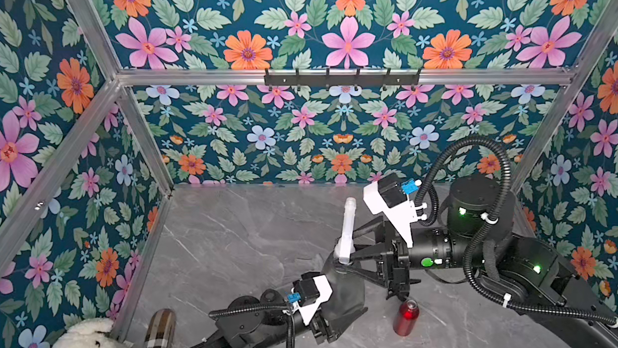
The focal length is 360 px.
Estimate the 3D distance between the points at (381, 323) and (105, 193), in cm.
79.0
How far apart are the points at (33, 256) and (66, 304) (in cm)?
14.9
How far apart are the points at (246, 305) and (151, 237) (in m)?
0.772
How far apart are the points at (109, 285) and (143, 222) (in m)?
0.237
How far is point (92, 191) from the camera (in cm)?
89.7
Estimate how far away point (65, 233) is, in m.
0.801
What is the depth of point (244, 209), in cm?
117.1
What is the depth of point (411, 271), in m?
0.497
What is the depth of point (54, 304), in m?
0.776
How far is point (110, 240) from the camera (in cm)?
96.7
